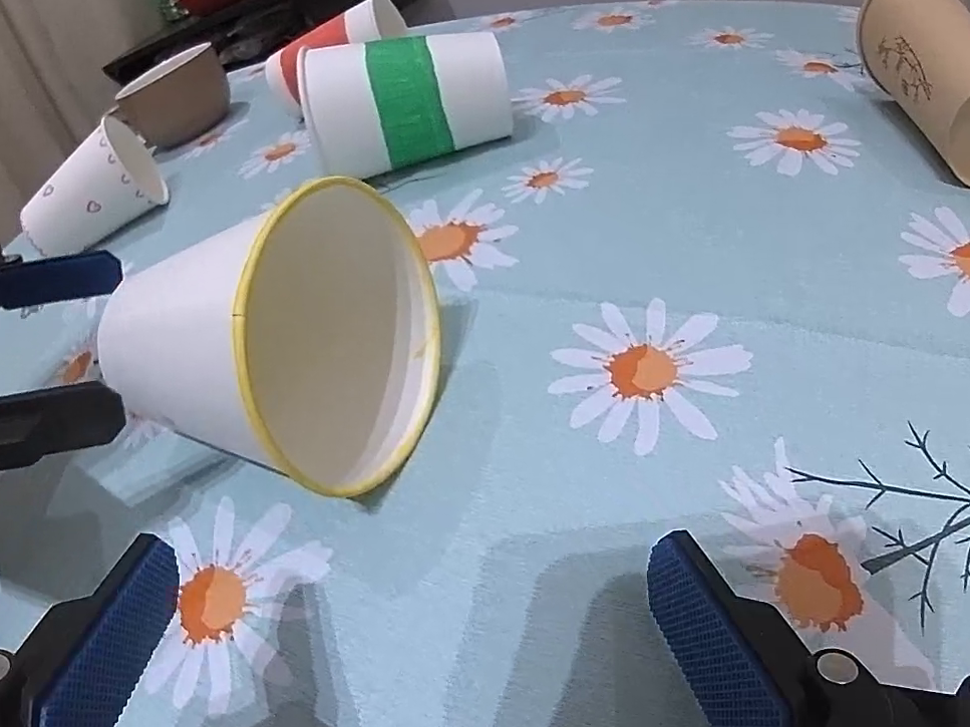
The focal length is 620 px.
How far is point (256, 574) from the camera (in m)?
0.16
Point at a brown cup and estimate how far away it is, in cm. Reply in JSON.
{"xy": [175, 98], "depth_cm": 46.0}
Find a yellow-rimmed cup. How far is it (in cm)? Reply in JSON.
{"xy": [286, 343], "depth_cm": 13.4}
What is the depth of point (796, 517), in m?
0.12
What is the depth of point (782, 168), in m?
0.20
